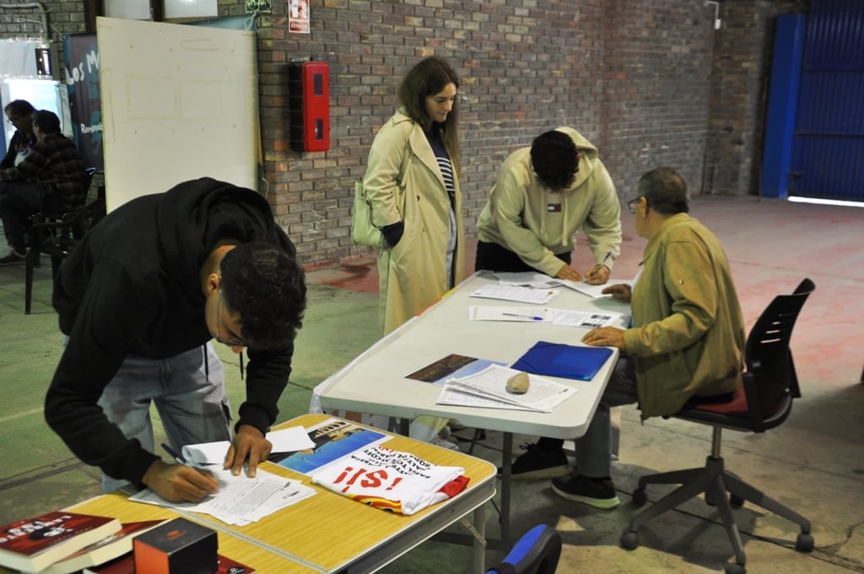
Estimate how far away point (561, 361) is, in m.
2.795
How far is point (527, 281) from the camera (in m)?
3.943
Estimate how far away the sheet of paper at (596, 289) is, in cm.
385.4
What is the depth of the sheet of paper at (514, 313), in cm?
340.2
